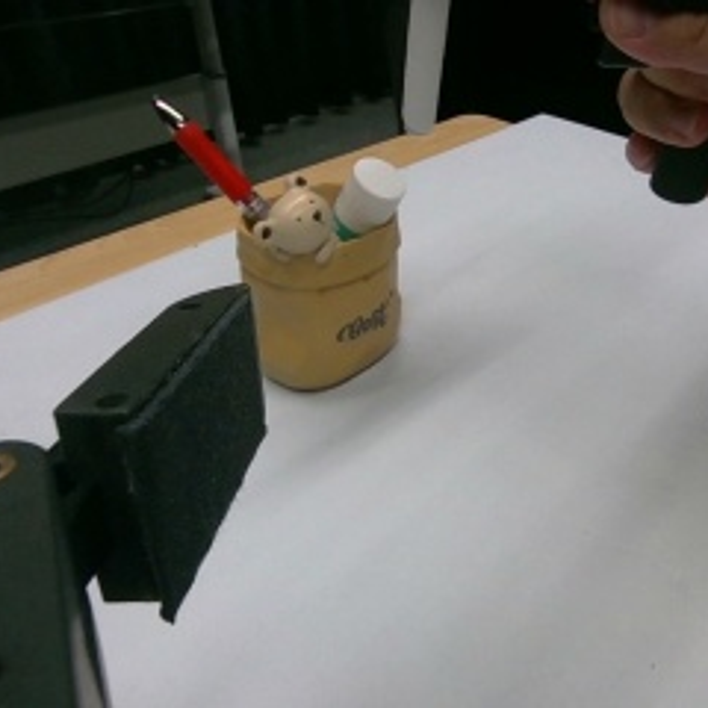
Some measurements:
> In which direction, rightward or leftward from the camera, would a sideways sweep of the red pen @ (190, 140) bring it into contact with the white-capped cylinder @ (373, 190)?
rightward
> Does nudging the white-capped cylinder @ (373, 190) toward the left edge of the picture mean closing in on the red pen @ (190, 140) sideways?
yes
